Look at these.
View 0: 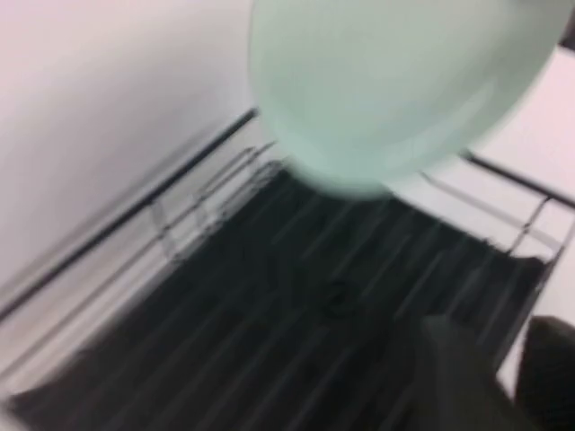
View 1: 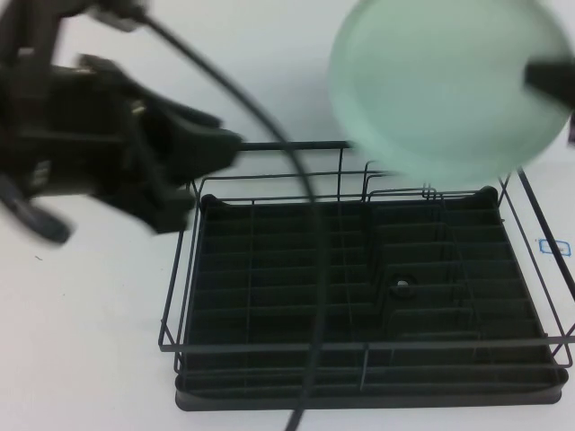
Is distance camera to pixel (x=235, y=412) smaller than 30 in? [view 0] Yes.
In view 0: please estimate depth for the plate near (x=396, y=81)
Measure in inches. 12.3
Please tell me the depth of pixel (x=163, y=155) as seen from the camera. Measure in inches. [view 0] 22.2
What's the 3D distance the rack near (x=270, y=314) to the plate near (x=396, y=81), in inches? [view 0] 10.9
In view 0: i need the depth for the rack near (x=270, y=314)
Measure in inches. 20.3
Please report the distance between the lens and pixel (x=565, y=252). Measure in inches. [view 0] 23.1
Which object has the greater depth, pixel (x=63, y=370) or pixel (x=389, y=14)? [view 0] pixel (x=63, y=370)
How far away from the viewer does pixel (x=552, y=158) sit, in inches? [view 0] 26.9
